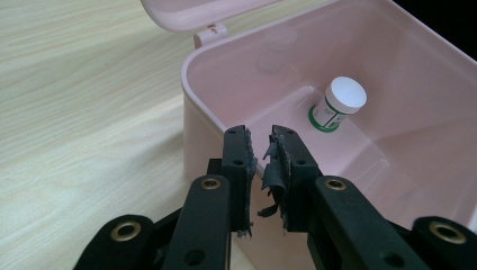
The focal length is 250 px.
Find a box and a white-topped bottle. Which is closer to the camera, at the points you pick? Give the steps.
Box: at (402, 149), depth ≈ 27.0 cm
White-topped bottle: at (343, 100), depth ≈ 24.4 cm
Compare the depths: 24.4 < 27.0
Closer: white-topped bottle
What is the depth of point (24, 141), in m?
0.214
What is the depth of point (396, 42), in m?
0.228
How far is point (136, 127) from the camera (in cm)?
24.3
